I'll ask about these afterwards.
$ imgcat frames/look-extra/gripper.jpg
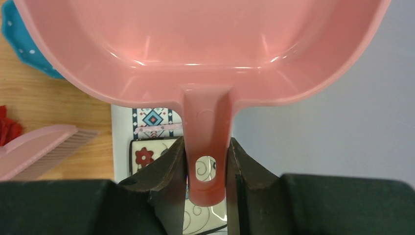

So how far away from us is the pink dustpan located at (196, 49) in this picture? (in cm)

Somewhere near 11.2 centimeters.

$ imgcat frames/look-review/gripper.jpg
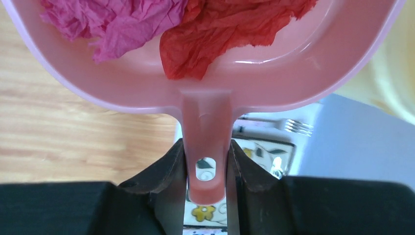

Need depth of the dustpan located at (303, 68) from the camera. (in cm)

Somewhere near 10.7 centimeters.

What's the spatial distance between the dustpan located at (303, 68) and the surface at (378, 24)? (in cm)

Straight line: 3.3 centimeters.

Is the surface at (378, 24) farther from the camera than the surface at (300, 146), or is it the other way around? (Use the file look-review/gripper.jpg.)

The surface at (300, 146), it's more distant.

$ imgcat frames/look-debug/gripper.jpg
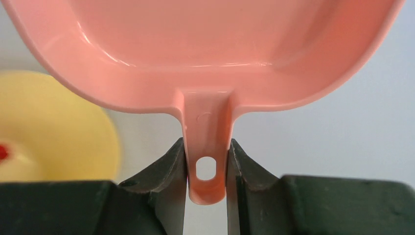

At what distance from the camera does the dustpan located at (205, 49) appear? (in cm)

Roughly 11.2 centimeters from the viewpoint.

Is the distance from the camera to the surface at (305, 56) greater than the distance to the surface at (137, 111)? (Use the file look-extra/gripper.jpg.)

No.

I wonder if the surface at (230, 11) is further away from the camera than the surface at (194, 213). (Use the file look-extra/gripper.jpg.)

No.

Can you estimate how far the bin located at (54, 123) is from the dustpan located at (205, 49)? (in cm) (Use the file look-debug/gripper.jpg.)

About 42.5 centimeters apart.

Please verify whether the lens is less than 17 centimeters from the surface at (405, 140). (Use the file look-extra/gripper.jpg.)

No.

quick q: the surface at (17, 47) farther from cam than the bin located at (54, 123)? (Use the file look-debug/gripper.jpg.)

No.

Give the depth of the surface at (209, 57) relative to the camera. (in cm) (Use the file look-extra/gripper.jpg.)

The depth is 11.5 centimeters.

